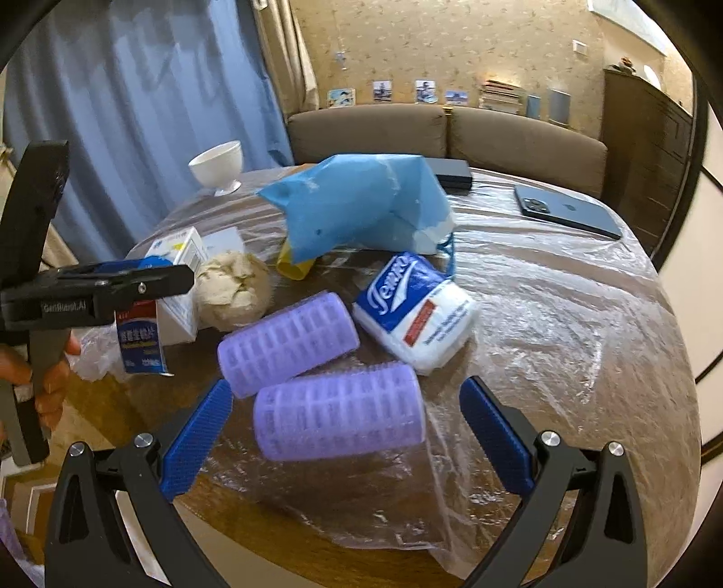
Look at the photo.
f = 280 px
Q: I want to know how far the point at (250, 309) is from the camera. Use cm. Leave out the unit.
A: 17.5
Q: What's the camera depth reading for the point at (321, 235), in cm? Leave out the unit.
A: 16.4
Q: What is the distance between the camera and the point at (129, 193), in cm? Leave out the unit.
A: 69.4
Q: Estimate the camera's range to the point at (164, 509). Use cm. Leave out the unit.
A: 3.8
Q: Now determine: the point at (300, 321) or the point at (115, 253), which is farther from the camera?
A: point at (115, 253)
